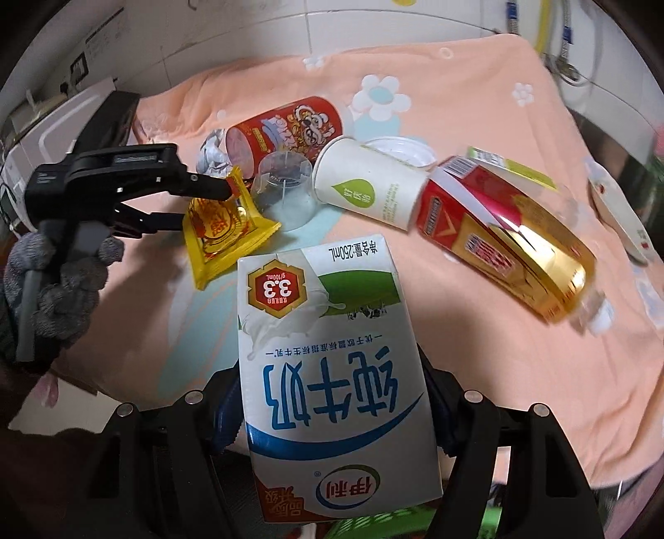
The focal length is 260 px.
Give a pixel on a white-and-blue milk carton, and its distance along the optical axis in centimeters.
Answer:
[327,353], 8.5 centimeters

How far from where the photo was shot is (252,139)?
187 millimetres

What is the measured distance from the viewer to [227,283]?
0.646 ft

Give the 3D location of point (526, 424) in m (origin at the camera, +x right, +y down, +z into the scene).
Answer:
(0.067, 0.049, 0.057)

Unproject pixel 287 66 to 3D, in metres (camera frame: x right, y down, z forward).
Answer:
(-0.079, -0.391, 0.333)

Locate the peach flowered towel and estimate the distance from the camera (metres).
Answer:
[518,353], 0.138 metres

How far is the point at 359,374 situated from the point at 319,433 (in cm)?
2.4

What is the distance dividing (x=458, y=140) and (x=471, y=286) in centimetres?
26.0

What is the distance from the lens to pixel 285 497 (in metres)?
0.061

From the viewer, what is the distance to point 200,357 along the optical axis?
161mm

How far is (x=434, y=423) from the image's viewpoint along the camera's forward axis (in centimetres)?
7.5

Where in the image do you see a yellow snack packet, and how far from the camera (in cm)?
[224, 224], 19.5 cm

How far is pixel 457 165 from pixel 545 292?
0.362ft

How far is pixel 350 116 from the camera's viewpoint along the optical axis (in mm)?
374

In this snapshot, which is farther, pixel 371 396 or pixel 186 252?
pixel 186 252

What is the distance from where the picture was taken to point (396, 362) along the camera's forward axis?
0.274 ft

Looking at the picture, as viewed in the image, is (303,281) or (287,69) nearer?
(303,281)

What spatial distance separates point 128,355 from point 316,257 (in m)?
0.194

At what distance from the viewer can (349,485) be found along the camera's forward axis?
63 mm

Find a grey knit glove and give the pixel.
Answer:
(72, 301)

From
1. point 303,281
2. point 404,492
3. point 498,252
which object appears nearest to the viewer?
point 404,492
